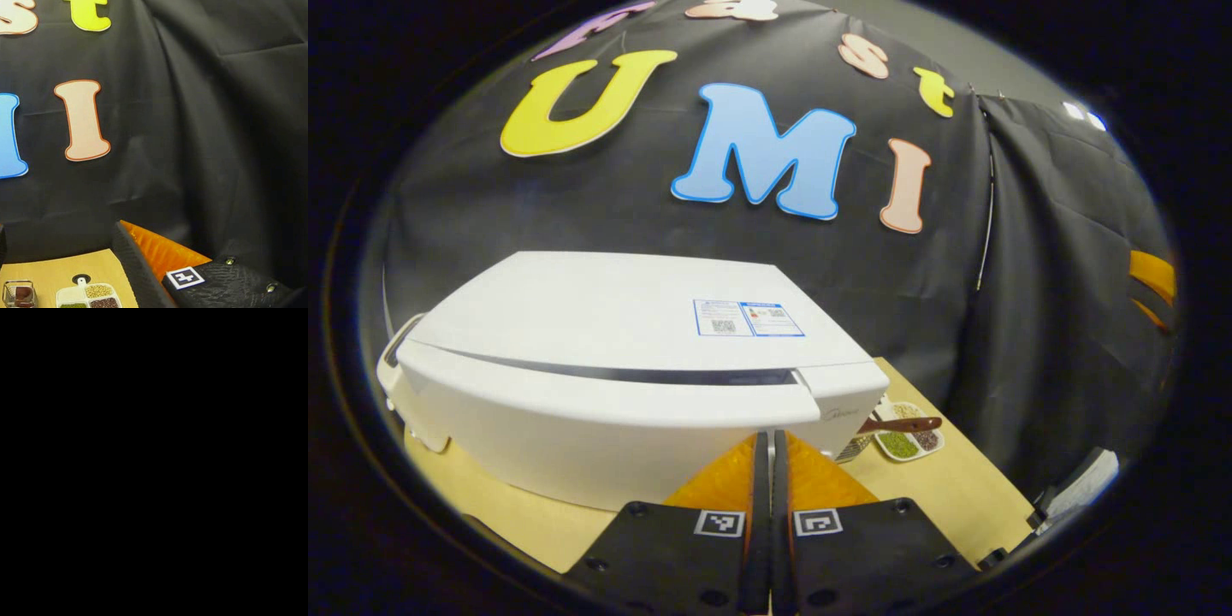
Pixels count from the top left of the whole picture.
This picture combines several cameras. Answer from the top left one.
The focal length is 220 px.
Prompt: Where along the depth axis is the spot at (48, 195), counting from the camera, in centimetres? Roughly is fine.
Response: 62

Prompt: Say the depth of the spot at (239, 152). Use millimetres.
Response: 675

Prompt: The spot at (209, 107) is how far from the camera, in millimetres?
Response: 721

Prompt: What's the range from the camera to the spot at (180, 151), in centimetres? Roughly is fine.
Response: 82

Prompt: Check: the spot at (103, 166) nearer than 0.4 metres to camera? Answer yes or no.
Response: No.

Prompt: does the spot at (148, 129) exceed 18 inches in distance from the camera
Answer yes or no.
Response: Yes.

